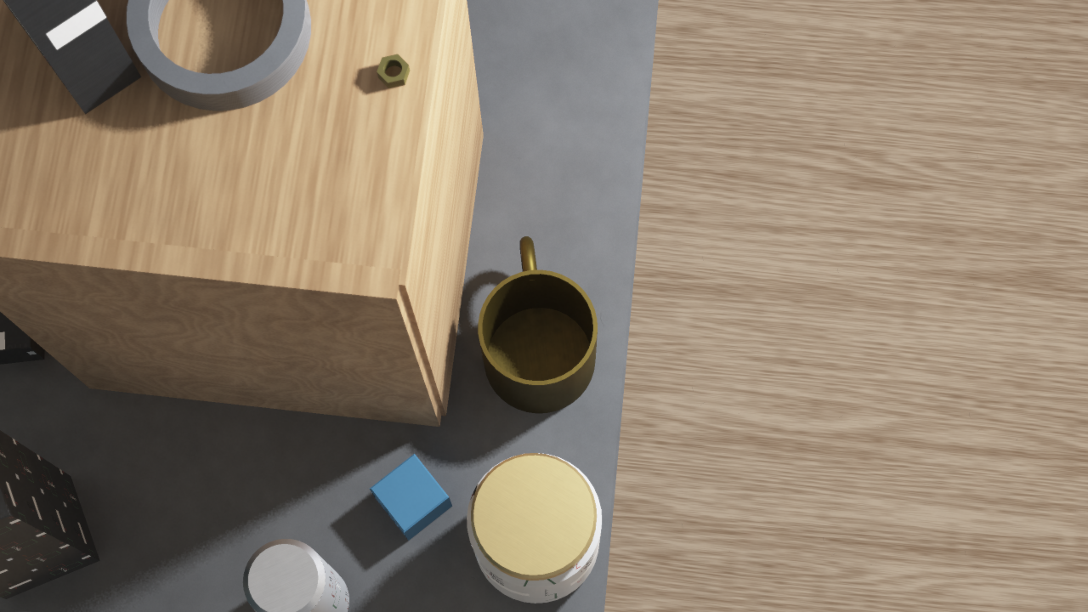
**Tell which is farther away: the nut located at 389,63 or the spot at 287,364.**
The spot at 287,364

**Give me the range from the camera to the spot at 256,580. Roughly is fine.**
Approx. 109cm

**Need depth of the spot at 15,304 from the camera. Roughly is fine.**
Approx. 104cm

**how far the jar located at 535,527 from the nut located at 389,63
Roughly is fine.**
Approx. 33cm

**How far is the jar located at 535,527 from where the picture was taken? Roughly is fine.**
Approx. 111cm

